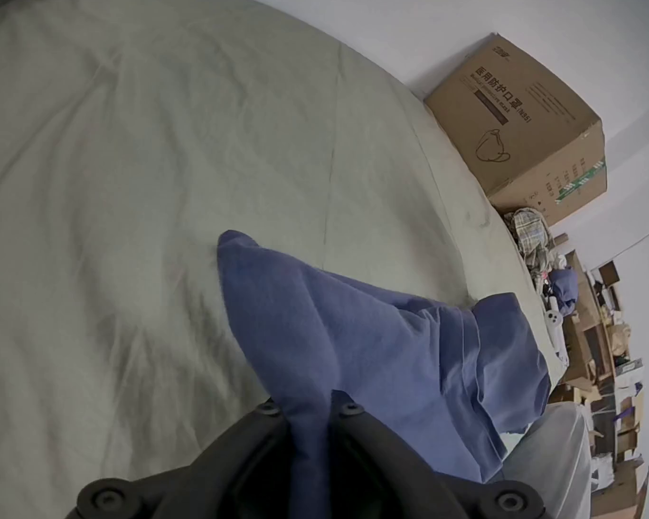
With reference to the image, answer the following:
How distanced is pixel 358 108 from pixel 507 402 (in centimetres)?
47.6

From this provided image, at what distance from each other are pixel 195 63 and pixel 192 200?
0.208 m

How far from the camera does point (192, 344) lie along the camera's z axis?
0.119 meters

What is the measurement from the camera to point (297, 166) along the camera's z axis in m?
0.235

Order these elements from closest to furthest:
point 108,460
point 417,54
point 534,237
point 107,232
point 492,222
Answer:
point 108,460, point 107,232, point 492,222, point 534,237, point 417,54

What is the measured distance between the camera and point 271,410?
82 millimetres

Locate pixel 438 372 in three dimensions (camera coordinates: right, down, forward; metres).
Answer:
(0.091, 0.088, 0.189)

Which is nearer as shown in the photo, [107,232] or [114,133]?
[107,232]

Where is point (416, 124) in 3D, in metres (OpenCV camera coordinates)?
(0.240, -0.355, 0.626)

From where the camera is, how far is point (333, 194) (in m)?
0.246

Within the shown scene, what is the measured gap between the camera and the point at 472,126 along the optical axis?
837 millimetres

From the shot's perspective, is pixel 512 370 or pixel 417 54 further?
pixel 417 54

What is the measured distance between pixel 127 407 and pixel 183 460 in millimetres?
36

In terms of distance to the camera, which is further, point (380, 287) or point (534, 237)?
point (534, 237)

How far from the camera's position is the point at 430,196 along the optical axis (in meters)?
0.403

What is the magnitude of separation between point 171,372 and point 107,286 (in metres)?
0.054

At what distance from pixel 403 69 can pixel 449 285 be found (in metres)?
1.046

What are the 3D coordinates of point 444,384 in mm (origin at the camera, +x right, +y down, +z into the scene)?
(98, 99, 188)

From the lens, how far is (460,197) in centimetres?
52.3

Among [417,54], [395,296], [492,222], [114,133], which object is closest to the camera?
[114,133]

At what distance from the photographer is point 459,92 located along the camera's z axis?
2.936 feet

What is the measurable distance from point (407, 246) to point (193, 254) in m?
0.216

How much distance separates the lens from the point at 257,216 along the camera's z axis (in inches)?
7.16
